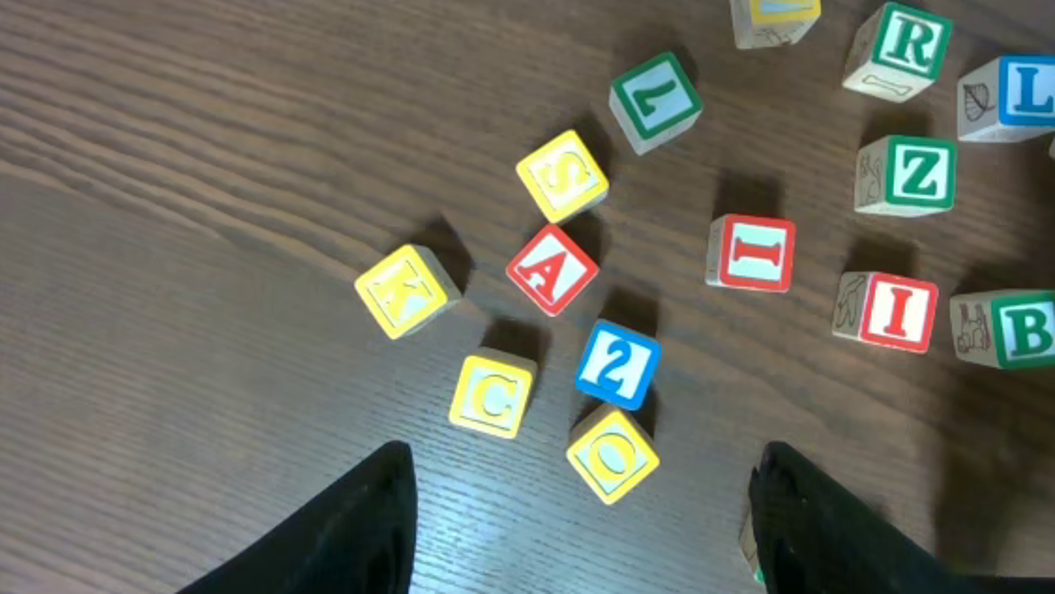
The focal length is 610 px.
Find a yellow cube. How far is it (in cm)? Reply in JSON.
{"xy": [561, 175], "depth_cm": 25.8}
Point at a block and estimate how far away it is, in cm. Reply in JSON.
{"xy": [902, 38], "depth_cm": 25.7}
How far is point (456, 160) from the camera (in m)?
0.288
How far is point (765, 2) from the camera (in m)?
0.258
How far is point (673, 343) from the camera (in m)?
0.285
